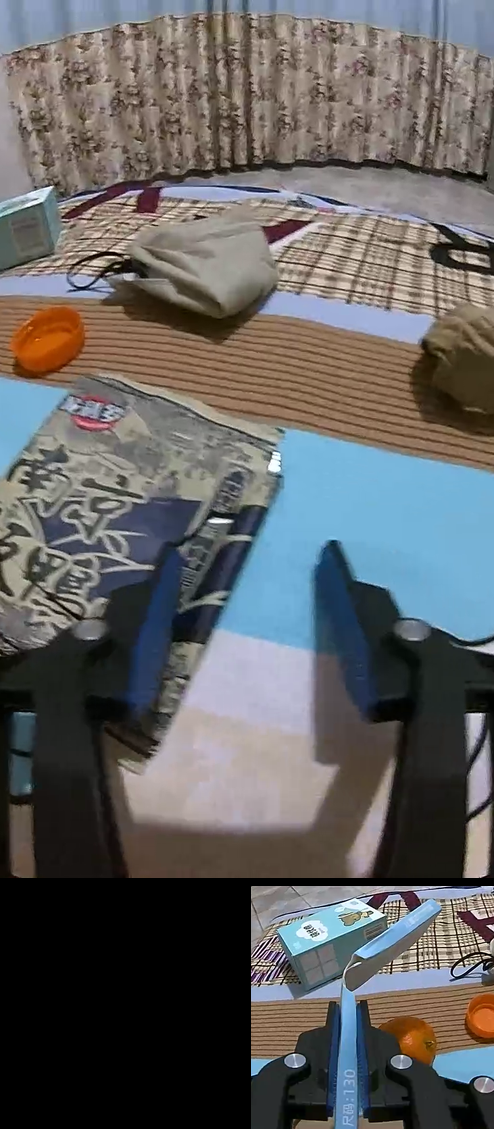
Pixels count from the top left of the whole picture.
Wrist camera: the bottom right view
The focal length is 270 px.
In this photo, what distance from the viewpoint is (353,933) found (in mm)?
262

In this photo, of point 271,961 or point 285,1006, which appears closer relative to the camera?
point 285,1006

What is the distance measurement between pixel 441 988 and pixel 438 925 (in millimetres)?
111

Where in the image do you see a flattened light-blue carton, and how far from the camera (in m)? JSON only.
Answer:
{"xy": [393, 938], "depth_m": 0.134}

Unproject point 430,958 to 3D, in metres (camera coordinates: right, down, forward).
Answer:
(0.063, -0.051, 0.282)

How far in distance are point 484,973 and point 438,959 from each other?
54mm

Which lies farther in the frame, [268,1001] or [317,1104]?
[268,1001]

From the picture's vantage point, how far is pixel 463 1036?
21.5 centimetres

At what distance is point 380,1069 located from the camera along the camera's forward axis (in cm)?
8.1

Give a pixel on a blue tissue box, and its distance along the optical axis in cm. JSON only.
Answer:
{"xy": [330, 940], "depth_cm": 25.3}

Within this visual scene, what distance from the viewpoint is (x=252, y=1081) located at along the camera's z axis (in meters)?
0.069

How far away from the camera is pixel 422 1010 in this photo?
0.240 meters

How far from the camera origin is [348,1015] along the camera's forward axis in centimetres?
11.3

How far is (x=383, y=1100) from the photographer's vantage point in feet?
0.235

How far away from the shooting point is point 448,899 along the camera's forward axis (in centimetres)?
35.9

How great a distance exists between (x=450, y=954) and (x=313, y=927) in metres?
0.153

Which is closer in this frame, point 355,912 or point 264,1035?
point 264,1035

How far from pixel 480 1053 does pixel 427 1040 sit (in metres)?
0.054

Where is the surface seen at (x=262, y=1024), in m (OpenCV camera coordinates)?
(-0.106, 0.020, 0.247)
